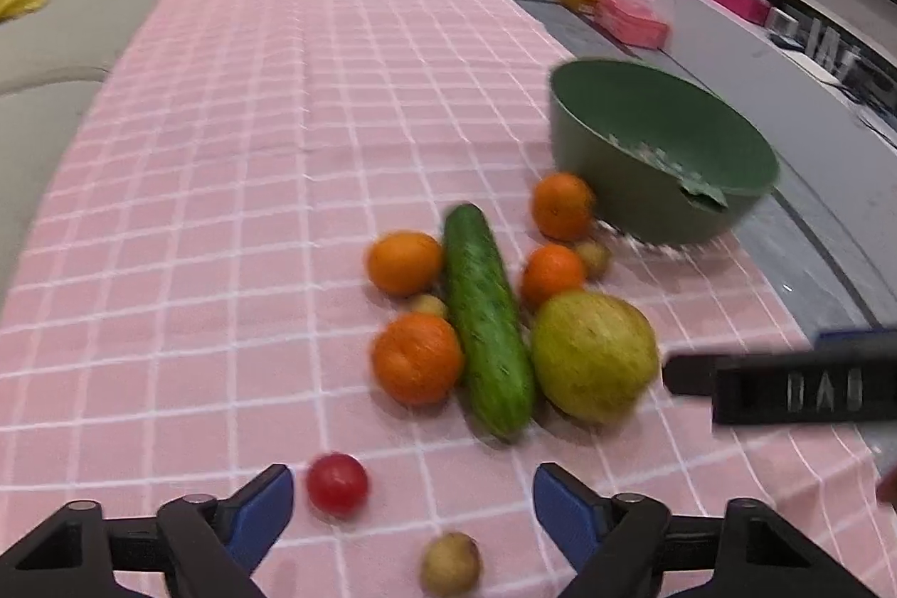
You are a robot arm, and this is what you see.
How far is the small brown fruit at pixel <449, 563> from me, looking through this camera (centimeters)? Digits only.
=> 20.2
